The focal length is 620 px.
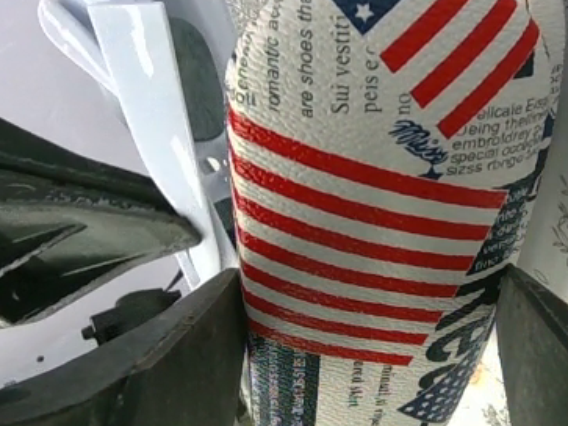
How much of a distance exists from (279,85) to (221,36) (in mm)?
73

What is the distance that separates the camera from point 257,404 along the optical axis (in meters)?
0.160

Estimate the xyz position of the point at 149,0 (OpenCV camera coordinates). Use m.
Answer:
(-0.033, -0.052, 0.156)

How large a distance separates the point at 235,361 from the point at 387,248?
37mm

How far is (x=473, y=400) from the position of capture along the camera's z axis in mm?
253

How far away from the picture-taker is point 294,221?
11.3 cm

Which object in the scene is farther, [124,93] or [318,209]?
[124,93]

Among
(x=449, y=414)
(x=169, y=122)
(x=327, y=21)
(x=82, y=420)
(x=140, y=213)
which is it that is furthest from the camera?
(x=140, y=213)

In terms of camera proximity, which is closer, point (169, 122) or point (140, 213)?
point (169, 122)

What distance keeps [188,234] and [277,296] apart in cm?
8.6

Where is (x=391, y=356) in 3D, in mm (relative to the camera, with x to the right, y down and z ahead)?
(23, 31, 130)

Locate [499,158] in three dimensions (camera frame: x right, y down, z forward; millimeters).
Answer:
(38, -10, 104)

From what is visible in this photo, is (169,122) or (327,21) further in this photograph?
(169,122)

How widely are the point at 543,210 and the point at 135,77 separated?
0.391 ft

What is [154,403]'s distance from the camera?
8.3 centimetres

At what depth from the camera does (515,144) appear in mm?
104

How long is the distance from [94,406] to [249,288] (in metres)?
0.062

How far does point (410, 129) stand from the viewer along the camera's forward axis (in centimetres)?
10.0

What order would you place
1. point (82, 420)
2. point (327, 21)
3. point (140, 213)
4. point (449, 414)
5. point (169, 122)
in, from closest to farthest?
1. point (82, 420)
2. point (327, 21)
3. point (449, 414)
4. point (169, 122)
5. point (140, 213)

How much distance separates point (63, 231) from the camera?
0.682 ft

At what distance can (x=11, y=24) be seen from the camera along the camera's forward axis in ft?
2.215

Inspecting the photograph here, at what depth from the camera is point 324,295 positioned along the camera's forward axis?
122 millimetres

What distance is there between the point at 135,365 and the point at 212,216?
11.1cm
